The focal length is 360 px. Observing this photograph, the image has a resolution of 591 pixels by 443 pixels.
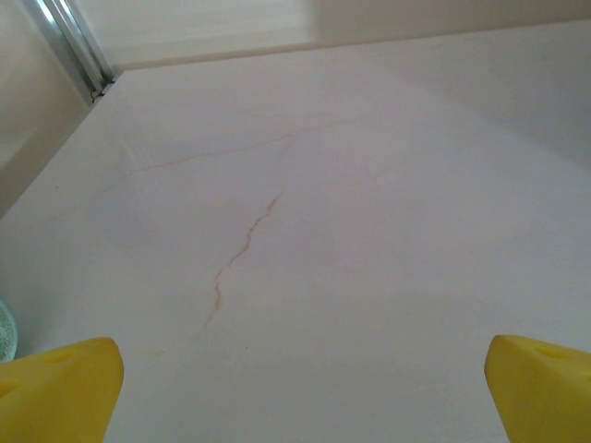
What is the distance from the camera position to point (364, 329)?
167mm

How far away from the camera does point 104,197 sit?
0.859 ft

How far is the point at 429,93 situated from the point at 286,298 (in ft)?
0.703

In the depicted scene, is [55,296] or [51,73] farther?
[51,73]

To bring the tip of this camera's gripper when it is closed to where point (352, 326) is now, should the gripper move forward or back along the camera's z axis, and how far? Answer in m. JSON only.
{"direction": "forward", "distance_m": 0.076}

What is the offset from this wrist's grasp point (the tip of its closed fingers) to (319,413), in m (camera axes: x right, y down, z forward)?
(0.008, 0.043, 0.053)

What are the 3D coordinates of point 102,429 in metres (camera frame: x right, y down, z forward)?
(-0.047, 0.051, 0.088)

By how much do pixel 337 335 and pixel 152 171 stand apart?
191mm

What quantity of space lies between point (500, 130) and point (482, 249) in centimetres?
11.0

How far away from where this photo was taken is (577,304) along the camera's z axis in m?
0.161

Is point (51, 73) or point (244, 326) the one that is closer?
point (244, 326)

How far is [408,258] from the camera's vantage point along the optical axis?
190 mm

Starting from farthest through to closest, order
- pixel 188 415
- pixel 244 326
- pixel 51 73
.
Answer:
pixel 51 73 > pixel 244 326 > pixel 188 415

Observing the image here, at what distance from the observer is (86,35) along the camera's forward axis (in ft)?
1.380

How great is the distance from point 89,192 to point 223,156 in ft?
0.338

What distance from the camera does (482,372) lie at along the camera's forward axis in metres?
0.147

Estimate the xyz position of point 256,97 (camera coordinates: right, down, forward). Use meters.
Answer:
(-0.037, -0.114, 0.333)

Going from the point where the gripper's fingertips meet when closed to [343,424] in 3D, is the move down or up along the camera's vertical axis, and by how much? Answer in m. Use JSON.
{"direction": "down", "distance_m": 0.045}

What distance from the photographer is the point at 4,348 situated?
0.165m

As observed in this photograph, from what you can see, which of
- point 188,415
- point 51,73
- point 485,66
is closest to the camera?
point 188,415

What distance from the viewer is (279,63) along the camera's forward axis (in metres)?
0.375

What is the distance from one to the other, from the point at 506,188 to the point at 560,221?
0.110 feet

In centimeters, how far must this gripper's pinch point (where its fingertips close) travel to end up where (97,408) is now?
5.0

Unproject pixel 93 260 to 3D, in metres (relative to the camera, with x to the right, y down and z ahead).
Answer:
(-0.124, 0.024, 0.221)

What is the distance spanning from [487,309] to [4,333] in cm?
22.1

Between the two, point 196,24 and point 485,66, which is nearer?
point 485,66

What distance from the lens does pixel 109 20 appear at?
41.2cm
